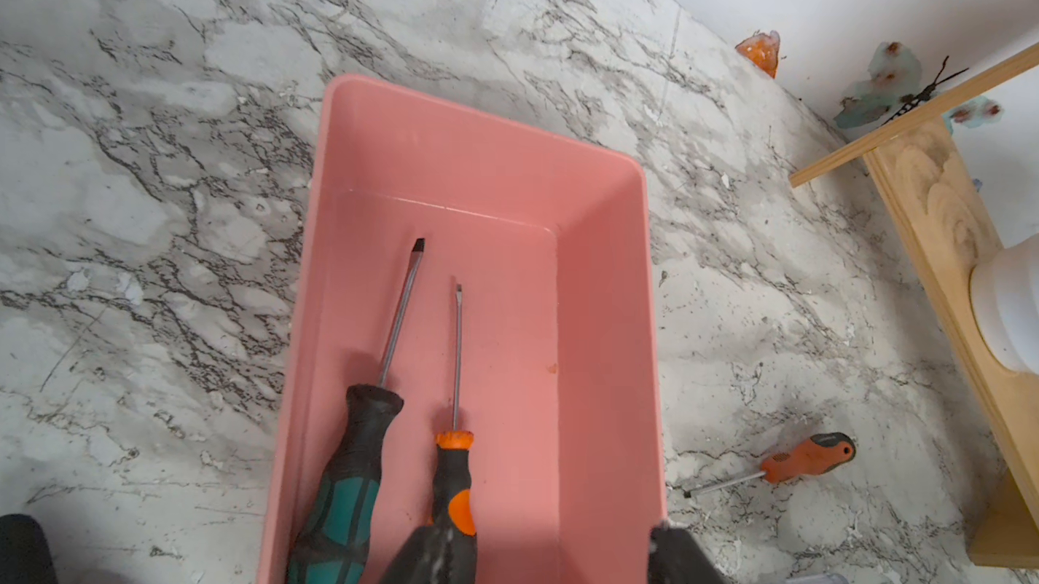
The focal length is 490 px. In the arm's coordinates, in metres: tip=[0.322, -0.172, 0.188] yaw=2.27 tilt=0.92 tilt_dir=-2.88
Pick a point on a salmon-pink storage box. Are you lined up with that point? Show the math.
Salmon-pink storage box: at (606, 356)
Spot straight below the gripper: (384, 496)
Gap right in the picture ≈ 0.100 m
Gap up in the picture ≈ 0.062 m
Picture right, in the arm's axes = (cos(yaw), sin(yaw)) = (cos(2.27), sin(2.27)) = (-0.644, 0.765)
Picture up, in the arm's axes = (-sin(yaw), cos(yaw)) = (-0.765, -0.644)
Move = gap right × picture right + gap up × picture up = 0.100 × (-0.644, 0.765) + 0.062 × (-0.765, -0.644) = (-0.112, 0.037) m
Goal = tip + move = (0.322, -0.172) + (-0.112, 0.037) = (0.210, -0.135) m
Distance to move = √((-0.112)² + 0.037²) = 0.118 m
Lined up (within 0.02 m)? 0.118 ≥ 0.02, so no
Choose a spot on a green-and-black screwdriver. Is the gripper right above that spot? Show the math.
Green-and-black screwdriver: at (336, 521)
Spot straight below the gripper: (384, 496)
Gap right in the picture ≈ -0.020 m
Gap up in the picture ≈ -0.008 m
Picture right, in the arm's axes = (cos(yaw), sin(yaw)) = (cos(2.27), sin(2.27)) = (-0.644, 0.765)
Picture up, in the arm's axes = (-sin(yaw), cos(yaw)) = (-0.765, -0.644)
Move = gap right × picture right + gap up × picture up = -0.020 × (-0.644, 0.765) + (-0.008) × (-0.765, -0.644) = (0.019, -0.010) m
Goal = tip + move = (0.322, -0.172) + (0.019, -0.010) = (0.341, -0.182) m
Distance to move = √(0.019² + (-0.010)²) = 0.021 m
Lined up (within 0.02 m)? 0.021 ≥ 0.02, so no
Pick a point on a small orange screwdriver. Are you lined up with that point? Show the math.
Small orange screwdriver: at (804, 455)
Spot straight below the gripper: (384, 496)
Gap right in the picture ≈ 0.297 m
Gap up in the picture ≈ 0.016 m
Picture right, in the arm's axes = (cos(yaw), sin(yaw)) = (cos(2.27), sin(2.27)) = (-0.644, 0.765)
Picture up, in the arm's axes = (-sin(yaw), cos(yaw)) = (-0.765, -0.644)
Move = gap right × picture right + gap up × picture up = 0.297 × (-0.644, 0.765) + 0.016 × (-0.765, -0.644) = (-0.204, 0.217) m
Goal = tip + move = (0.322, -0.172) + (-0.204, 0.217) = (0.118, 0.045) m
Distance to move = √((-0.204)² + 0.217²) = 0.298 m
Lined up (within 0.02 m)? 0.298 ≥ 0.02, so no
